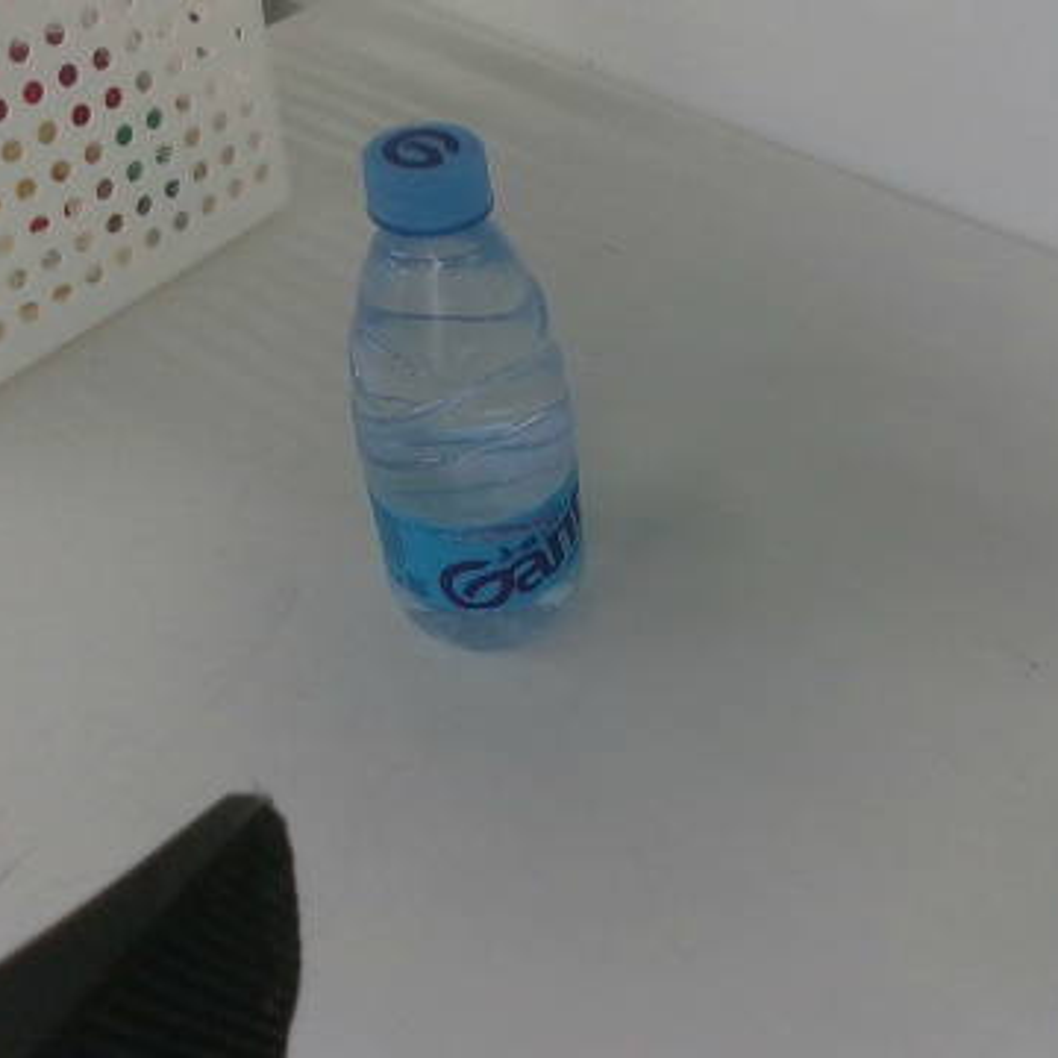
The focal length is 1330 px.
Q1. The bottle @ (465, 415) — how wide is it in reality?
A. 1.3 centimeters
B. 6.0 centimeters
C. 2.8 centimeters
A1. B

